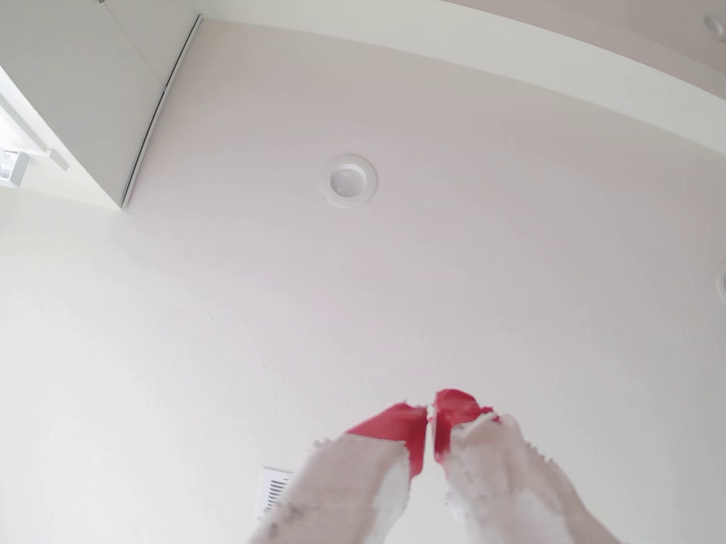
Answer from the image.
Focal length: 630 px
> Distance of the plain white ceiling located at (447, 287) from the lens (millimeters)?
Maybe 1045 millimeters.
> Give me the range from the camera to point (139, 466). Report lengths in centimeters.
Close to 97.7 centimeters.
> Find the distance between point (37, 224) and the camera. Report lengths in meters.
It's about 1.065 meters away.
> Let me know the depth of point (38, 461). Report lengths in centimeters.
Depth: 97.1 centimeters.
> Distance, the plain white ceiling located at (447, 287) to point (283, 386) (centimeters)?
~32.0 centimeters
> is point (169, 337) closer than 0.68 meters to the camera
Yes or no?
No.
